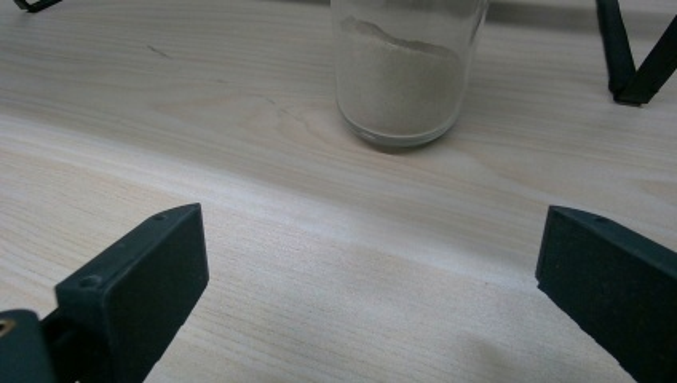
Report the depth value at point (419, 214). about 0.166 meters
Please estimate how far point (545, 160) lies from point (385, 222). about 0.095 meters
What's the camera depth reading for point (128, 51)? about 0.269 meters
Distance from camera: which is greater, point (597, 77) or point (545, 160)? point (597, 77)
